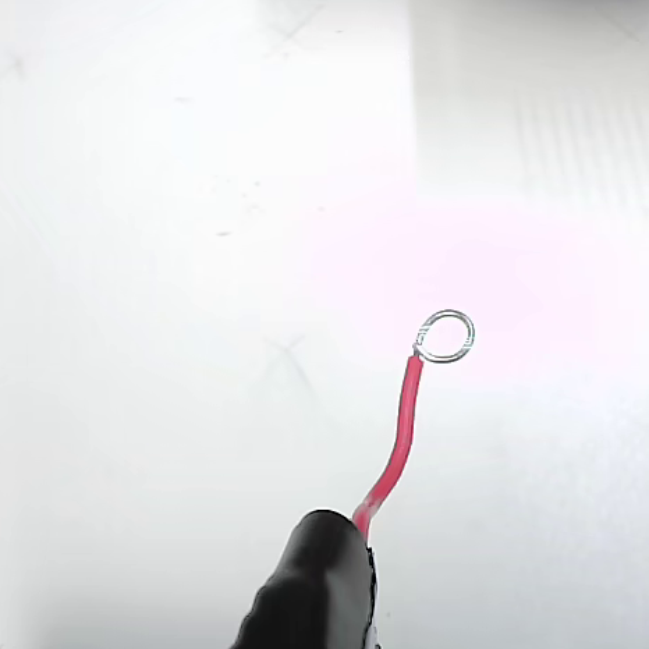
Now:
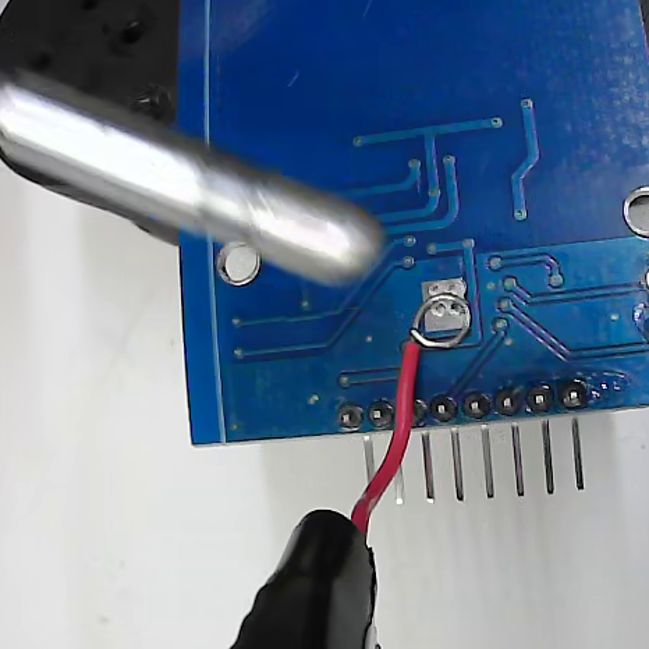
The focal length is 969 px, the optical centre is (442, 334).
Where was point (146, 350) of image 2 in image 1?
[315, 36]
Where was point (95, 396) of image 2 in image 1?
[259, 65]
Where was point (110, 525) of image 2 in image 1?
[253, 153]
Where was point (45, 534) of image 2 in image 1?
[178, 165]
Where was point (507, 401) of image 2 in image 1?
out of view
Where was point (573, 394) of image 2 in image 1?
out of view
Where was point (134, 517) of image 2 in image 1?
[280, 145]
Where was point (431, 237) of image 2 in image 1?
out of view
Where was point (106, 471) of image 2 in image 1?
[259, 114]
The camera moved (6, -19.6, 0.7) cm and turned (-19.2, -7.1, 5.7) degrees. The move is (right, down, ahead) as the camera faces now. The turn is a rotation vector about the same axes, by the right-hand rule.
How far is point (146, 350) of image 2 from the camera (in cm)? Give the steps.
Match in image 1: (315, 36)
Lens distortion: too large to triangulate
Depth ≈ 25.2 cm
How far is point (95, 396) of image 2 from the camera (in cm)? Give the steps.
Match in image 1: (259, 65)
Lens distortion: too large to triangulate
Depth ≈ 25.4 cm
